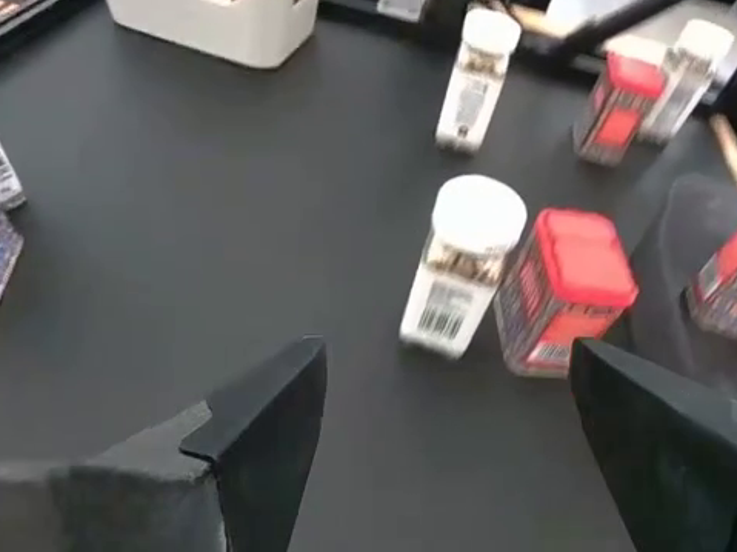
Swiping the red lid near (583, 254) toward the gripper: right or left, from the camera's view?

left

Which direction, left or right, do you sweep the red lid to get it closer to the gripper, as the camera sees it?

left

